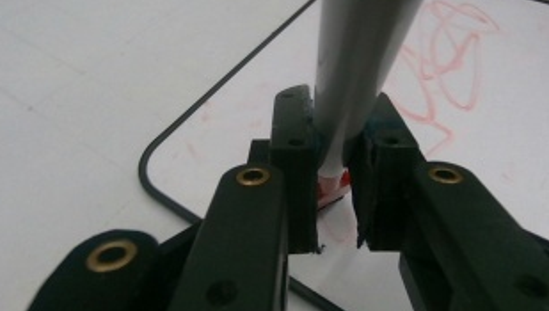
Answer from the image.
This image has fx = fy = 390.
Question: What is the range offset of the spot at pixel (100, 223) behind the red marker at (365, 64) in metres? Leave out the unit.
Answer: 0.089

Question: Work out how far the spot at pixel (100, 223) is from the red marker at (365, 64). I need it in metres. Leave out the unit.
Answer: 0.127

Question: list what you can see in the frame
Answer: Black gripper, white cylindrical object, black-edged white board, red scribbles

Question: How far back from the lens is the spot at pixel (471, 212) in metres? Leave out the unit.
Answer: 0.063

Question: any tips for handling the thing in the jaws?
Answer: Keep a firm grip on its sides and press only lightly against the surface.

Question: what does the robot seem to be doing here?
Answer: Drawing on or wiping a whiteboard

